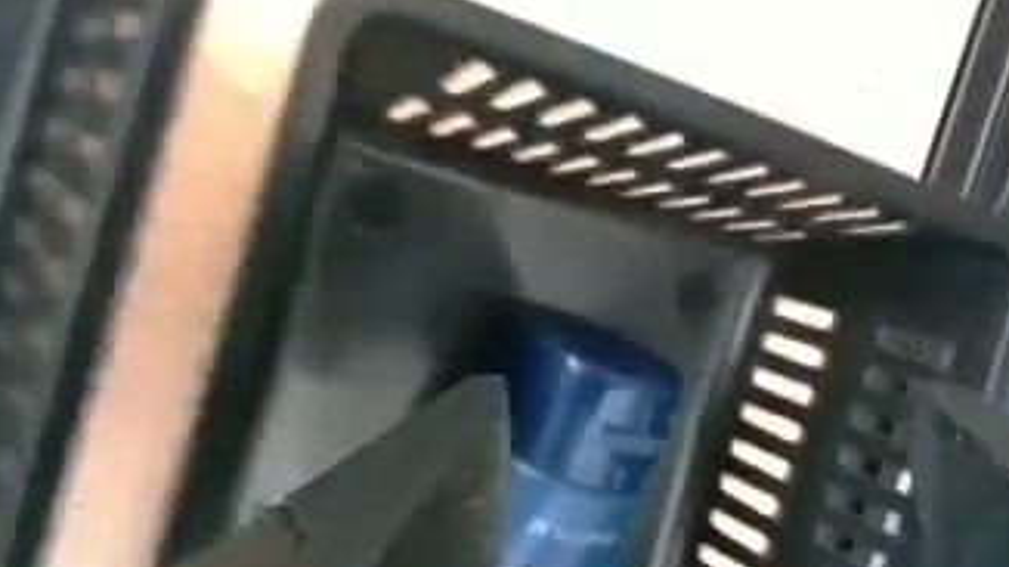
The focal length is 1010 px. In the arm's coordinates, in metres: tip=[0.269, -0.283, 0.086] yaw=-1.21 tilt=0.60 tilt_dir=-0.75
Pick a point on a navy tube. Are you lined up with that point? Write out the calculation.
Navy tube: pixel (561, 534)
Spot straight below the gripper: (521, 366)
Offset right in the picture ≈ 0.006 m
Offset up in the picture ≈ -0.028 m
Picture right, in the arm's axes = (cos(yaw), sin(yaw)) = (cos(-1.21), sin(-1.21)) = (0.353, -0.936)
Picture up, in the arm's axes = (-sin(yaw), cos(yaw)) = (0.936, 0.353)
Move = offset right × picture right + offset up × picture up = 0.006 × (0.353, -0.936) + (-0.028) × (0.936, 0.353) = (-0.024, -0.015) m
New position = tip + move = (0.269, -0.283) + (-0.024, -0.015) = (0.245, -0.298) m
Length of the move = √((-0.024)² + (-0.015)²) = 0.028 m
Lined up (within 0.02 m)? 0.028 ≥ 0.02, so no
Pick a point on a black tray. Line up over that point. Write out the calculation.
Black tray: pixel (642, 190)
Spot straight below the gripper: (521, 366)
Offset right in the picture ≈ 0.021 m
Offset up in the picture ≈ 0.025 m
Picture right, in the arm's axes = (cos(yaw), sin(yaw)) = (cos(-1.21), sin(-1.21)) = (0.353, -0.936)
Picture up, in the arm's axes = (-sin(yaw), cos(yaw)) = (0.936, 0.353)
Move = offset right × picture right + offset up × picture up = 0.021 × (0.353, -0.936) + 0.025 × (0.936, 0.353) = (0.031, -0.011) m
New position = tip + move = (0.269, -0.283) + (0.031, -0.011) = (0.300, -0.294) m
Length of the move = √(0.031² + (-0.011)²) = 0.033 m
Lined up to begin with (within 0.02 m)? 0.033 ≥ 0.02, so no
